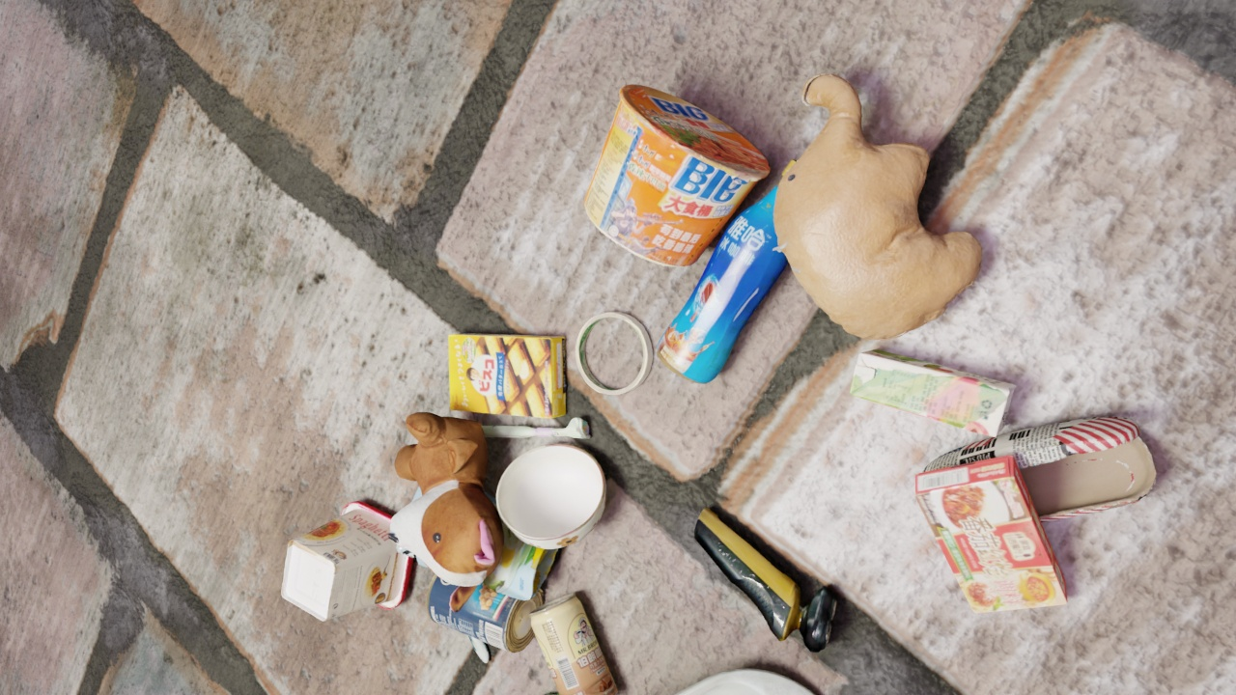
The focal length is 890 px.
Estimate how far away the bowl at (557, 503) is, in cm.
92.4
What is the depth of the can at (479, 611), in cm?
98.5
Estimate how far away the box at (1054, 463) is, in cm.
69.8
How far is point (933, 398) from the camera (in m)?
0.724
